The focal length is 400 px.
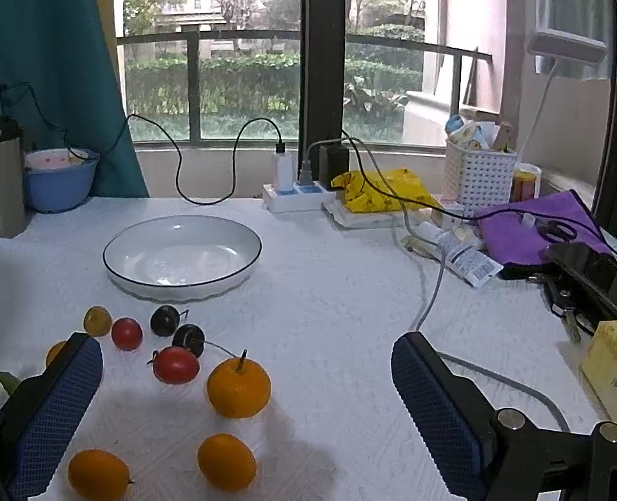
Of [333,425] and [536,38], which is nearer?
[333,425]

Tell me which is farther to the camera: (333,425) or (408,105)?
(408,105)

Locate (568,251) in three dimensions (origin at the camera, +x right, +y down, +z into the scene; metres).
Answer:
(0.326, 0.007, 0.416)

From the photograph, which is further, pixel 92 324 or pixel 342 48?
pixel 342 48

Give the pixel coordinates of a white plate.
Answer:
[123,264]

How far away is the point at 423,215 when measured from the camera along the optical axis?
0.577 m

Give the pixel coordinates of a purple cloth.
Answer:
(507,241)

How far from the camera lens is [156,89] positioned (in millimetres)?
1918

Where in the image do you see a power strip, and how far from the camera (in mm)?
[297,193], 626 mm

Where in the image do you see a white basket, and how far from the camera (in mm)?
[478,176], 560 mm

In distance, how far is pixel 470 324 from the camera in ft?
1.192

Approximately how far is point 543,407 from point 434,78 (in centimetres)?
227.0

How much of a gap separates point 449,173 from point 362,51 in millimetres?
1678

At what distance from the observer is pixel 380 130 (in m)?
2.231

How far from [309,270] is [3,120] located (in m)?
0.465

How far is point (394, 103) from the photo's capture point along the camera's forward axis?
2.173 metres

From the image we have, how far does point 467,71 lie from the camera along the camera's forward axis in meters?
2.151

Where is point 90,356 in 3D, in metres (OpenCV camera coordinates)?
(-0.060, 0.031, 0.097)

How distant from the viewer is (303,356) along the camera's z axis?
1.065ft

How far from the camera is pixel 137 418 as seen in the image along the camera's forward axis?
0.245 metres

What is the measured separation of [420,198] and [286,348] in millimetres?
337
